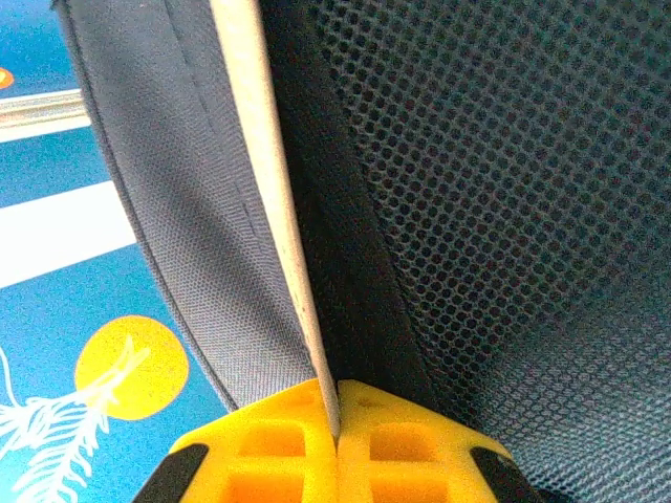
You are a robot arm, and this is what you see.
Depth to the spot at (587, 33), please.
About 2.7 inches from the camera.
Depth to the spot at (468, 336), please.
About 3.5 inches from the camera.
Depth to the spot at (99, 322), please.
About 25.0 inches from the camera.
